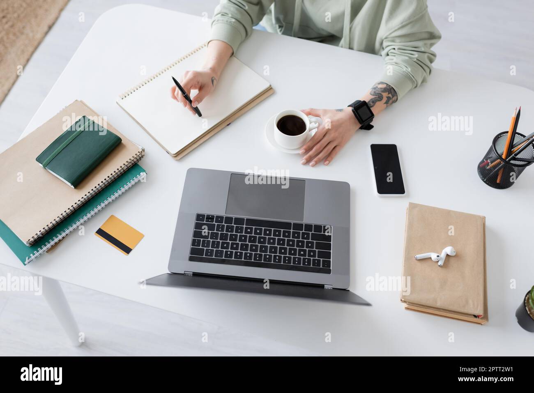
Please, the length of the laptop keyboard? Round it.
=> About 27 centimetres
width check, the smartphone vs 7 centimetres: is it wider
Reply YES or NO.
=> NO
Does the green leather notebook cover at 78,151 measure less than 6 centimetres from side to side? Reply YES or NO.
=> NO
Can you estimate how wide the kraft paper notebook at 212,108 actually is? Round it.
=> About 19 centimetres
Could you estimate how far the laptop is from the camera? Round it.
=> About 106 centimetres
